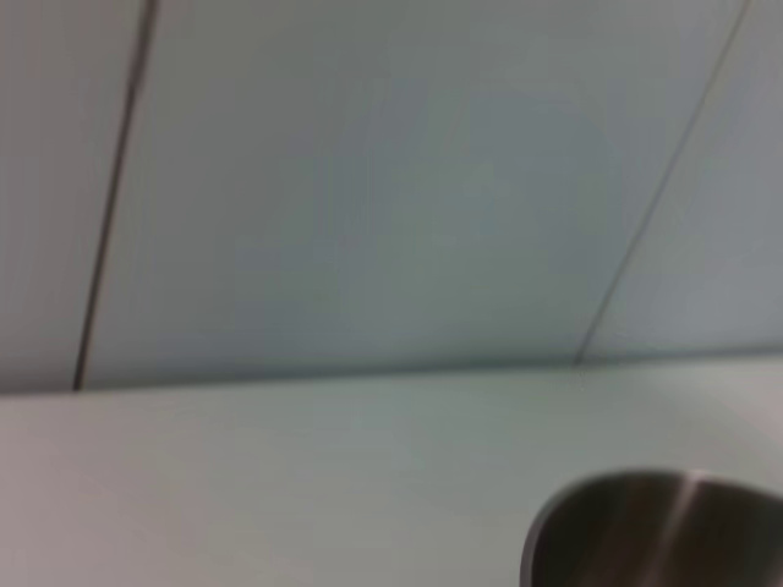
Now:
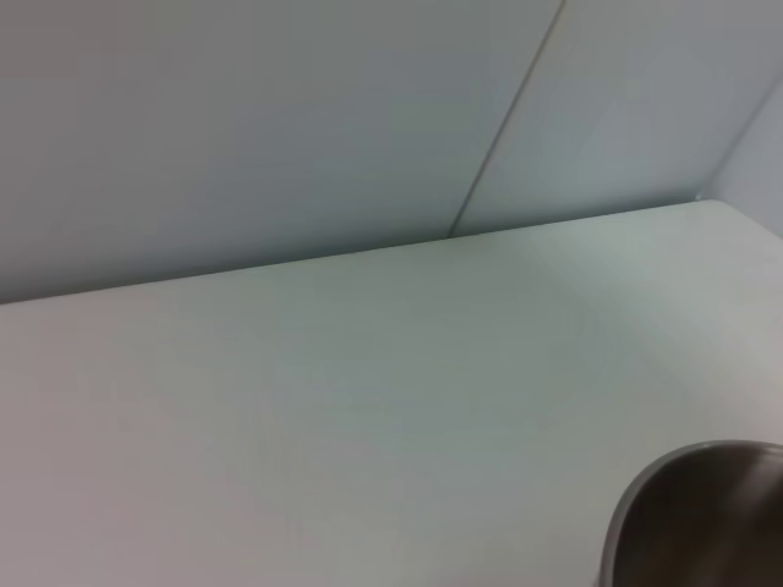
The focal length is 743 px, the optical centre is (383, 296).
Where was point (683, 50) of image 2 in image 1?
[765, 219]
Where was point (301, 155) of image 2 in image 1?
[469, 287]
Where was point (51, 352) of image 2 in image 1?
[304, 414]
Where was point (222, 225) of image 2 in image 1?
[409, 338]
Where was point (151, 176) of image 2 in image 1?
[370, 296]
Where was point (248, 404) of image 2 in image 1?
[441, 460]
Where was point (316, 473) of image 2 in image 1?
[497, 511]
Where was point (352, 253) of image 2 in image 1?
[501, 370]
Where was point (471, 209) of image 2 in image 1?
[594, 344]
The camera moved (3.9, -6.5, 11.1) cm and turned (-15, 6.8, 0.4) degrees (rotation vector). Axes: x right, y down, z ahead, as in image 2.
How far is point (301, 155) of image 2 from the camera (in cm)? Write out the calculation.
In image 1: (469, 287)
Lens distortion: small
With the camera's turn undone = (469, 287) rotated by (15, -6.8, -0.4) degrees = (381, 87)
Parallax in x = 381 - 301 = 80 px
Pixels from centre = 381 - 383 = -2 px
Depth = (focal length × move right - pixels from centre × move ahead) / parallax = (743 × 3.9 - (-2) × 11.1) / 80 = (2897.7 - (-22.2)) / 80 = 2919.9 / 80 = 36.5 cm
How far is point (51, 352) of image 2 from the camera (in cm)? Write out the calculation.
In image 1: (304, 414)
Lens distortion: small
With the camera's turn undone = (304, 414) rotated by (15, -6.8, -0.4) degrees = (214, 219)
Parallax in x = 214 - 51 = 163 px
Pixels from centre = 214 - 383 = -169 px
Depth = (focal length × move right - pixels from centre × move ahead) / parallax = (743 × 3.9 - (-169) × 11.1) / 163 = (2897.7 - (-1875.9)) / 163 = 4773.6 / 163 = 29.3 cm
